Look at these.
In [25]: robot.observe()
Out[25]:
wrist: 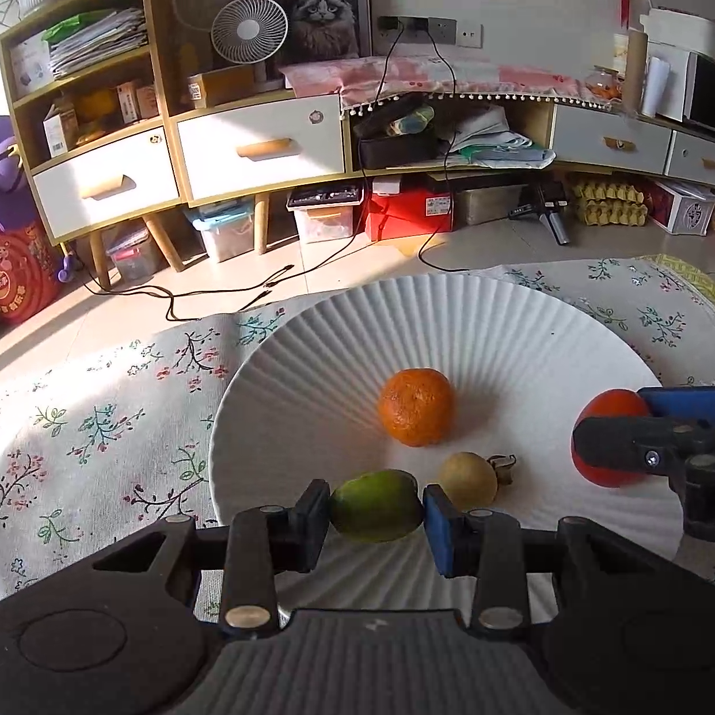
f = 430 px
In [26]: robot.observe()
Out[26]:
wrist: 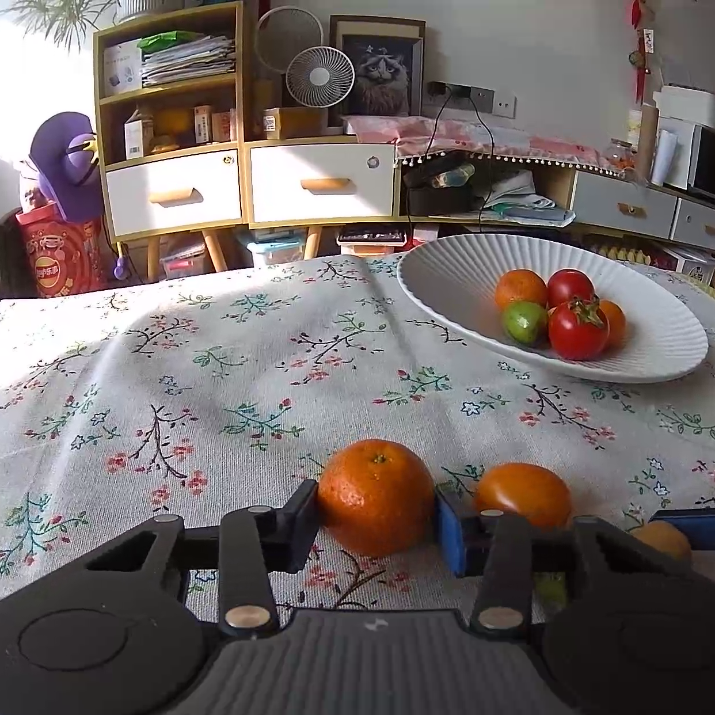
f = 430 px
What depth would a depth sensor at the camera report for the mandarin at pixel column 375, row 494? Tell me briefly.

Around 12.7 cm.

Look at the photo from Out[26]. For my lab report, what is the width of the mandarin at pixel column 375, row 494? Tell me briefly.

Somewhere near 3.7 cm.

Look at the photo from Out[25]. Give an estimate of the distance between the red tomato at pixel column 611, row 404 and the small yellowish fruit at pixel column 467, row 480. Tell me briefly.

Roughly 6.6 cm.

